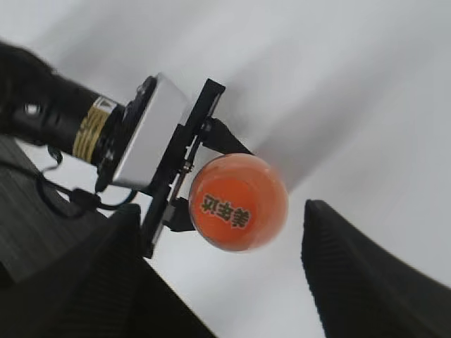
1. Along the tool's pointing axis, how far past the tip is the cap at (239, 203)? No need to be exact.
3 cm
